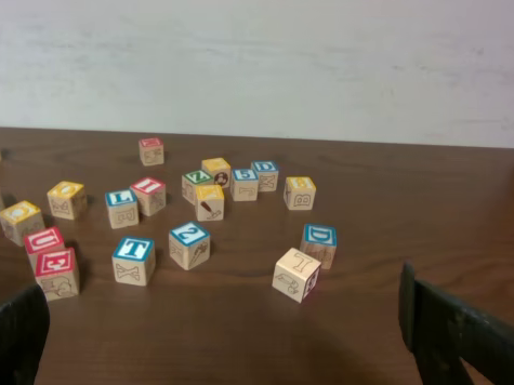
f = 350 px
How far are the gripper fingertips from the ball block near (x=133, y=255), in centimetres?
Approx. 22.6 cm.
What's the approach-axis offset to the yellow-faced cube near (x=21, y=217) from the fingertips, in centimetres?
Approx. 22.9 cm.
How much lateral travel brings the tool tip in line with the yellow-faced cube near (x=21, y=217), in centimetres?
19.9 cm to the left.
